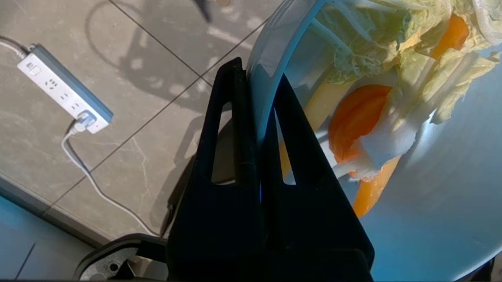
> Is the power strip's width bigger than 3.1 cm?
1. No
2. Yes
2. Yes
> What is the real-world size of the power strip at its longest?
1. 11.5 cm
2. 37.3 cm
3. 20.7 cm
4. 6.4 cm
3. 20.7 cm
